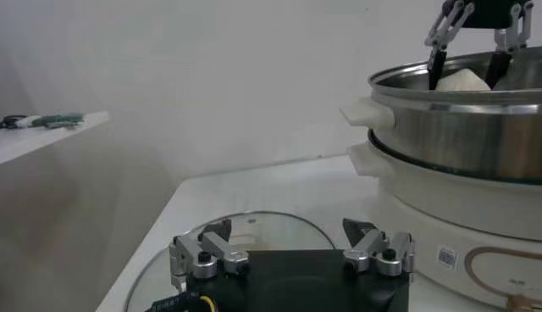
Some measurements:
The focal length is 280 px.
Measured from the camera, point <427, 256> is 0.297 metres away.
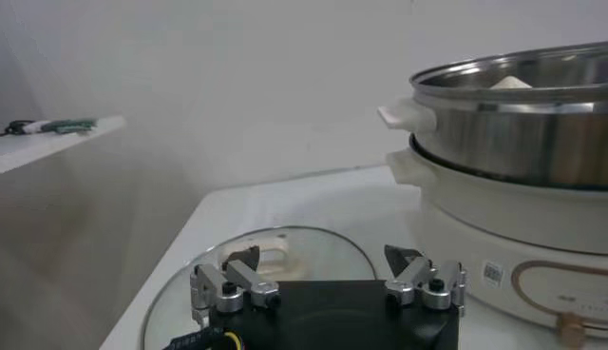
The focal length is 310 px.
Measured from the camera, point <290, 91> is 0.654 metres away.
